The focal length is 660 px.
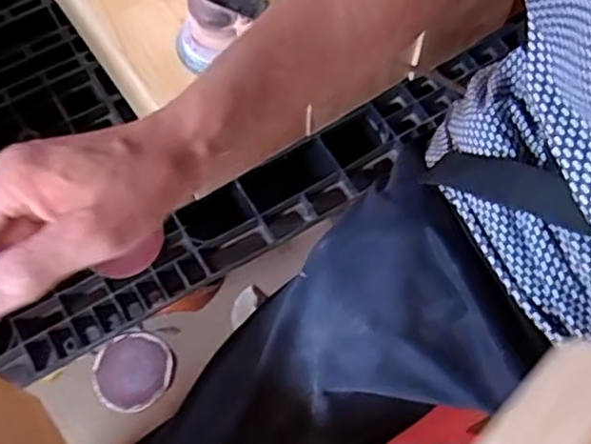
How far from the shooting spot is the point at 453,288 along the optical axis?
45.2 cm

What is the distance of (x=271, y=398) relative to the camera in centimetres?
47.6

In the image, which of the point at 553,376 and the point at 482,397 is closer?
the point at 553,376

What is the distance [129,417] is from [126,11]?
0.580 metres

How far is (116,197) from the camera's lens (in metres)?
0.327

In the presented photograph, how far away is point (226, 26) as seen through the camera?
80.8 cm

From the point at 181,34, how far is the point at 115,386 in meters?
0.525

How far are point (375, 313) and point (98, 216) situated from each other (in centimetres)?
21.0

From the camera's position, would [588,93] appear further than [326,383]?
No

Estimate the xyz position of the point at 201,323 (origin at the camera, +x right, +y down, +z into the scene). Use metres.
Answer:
(-0.148, 0.160, 1.042)

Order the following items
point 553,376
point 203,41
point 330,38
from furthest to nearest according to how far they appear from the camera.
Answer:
point 203,41 → point 330,38 → point 553,376

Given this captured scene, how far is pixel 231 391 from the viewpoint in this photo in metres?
0.490

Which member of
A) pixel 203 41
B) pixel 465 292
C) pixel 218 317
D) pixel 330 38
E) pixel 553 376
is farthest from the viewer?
pixel 218 317

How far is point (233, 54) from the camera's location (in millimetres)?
376

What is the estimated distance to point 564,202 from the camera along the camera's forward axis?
402 millimetres

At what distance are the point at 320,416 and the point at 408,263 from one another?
0.130 meters

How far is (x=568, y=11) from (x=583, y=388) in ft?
0.635

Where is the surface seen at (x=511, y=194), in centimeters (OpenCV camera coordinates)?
(14.4, -1.8, 43.3)

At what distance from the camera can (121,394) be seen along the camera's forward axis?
0.999m

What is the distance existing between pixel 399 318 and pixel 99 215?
221 mm

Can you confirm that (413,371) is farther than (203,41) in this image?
No

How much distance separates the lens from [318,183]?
0.978 meters

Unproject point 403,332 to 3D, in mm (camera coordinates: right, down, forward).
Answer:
(74, 75, 449)
